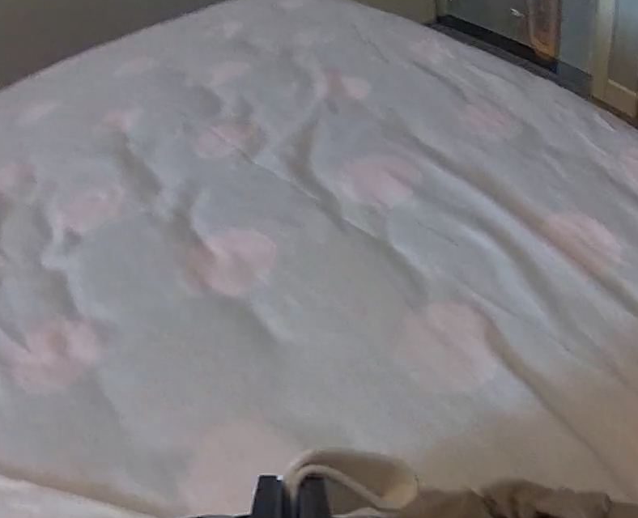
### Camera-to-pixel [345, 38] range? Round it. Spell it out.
Eighty-one centimetres

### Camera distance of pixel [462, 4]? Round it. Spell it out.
Two hundred forty-eight centimetres

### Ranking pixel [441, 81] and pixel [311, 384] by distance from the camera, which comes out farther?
Pixel [441, 81]

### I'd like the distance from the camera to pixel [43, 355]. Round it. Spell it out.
Forty-two centimetres

